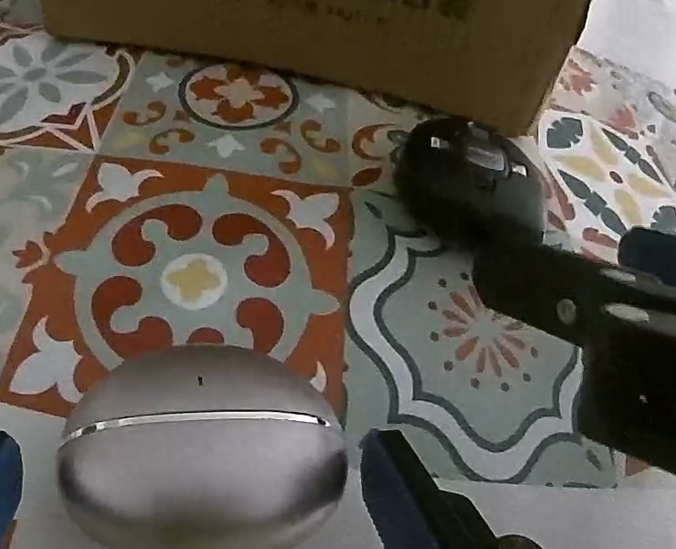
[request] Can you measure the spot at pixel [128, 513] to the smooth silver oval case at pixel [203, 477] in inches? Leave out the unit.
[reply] 0.7
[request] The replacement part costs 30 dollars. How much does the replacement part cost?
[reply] 30 dollars
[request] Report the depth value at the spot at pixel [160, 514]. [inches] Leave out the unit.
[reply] 3.8
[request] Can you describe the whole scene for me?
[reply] A smooth silver rounded case and a black computer mouse are on a surface with a colourful patterned tile design. A brown cardboard box stands at the back. Blue and black gripper fingers show at the bottom edge, and a black mechanical part reaches in from the right.
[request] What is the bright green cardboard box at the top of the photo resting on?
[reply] The box is brown, not green; it's on the patterned surface.
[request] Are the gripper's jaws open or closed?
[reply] Open, with the fingers apart.
